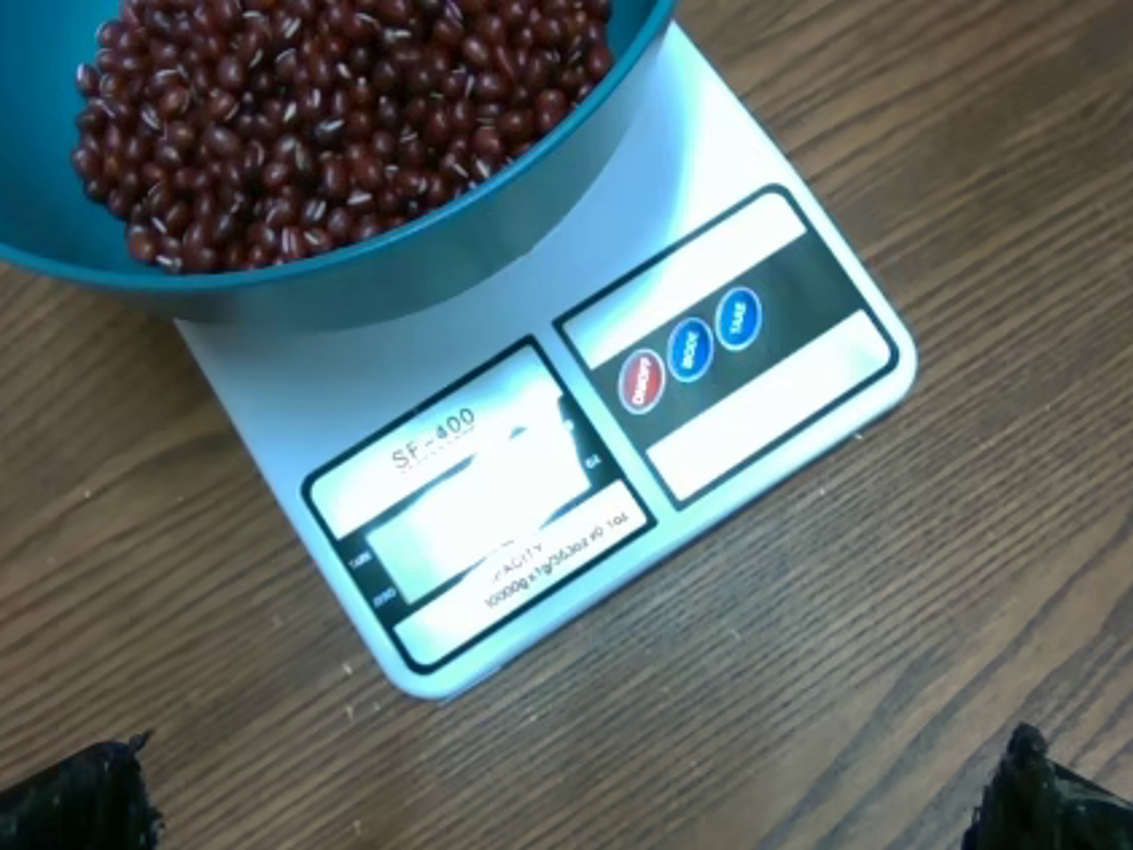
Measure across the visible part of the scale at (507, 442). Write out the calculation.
Physical size ≈ 15.2 cm
Edge pixels: (293, 525), (819, 204)
Apparent size = √((819 − 293)² + (525 − 204)²) = 616 px
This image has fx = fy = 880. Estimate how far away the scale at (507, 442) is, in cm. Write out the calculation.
Depth = focal length × physical size ÷ apparent size = 880 × 15.2 ÷ 616 = 21.7 cm
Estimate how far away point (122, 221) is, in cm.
20.0
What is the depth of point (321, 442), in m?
0.213
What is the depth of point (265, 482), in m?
0.233
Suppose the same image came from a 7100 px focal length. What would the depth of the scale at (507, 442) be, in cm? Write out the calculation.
Depth = focal length × physical size ÷ apparent size = 7100 × 15.2 ÷ 616 = 175.2 cm
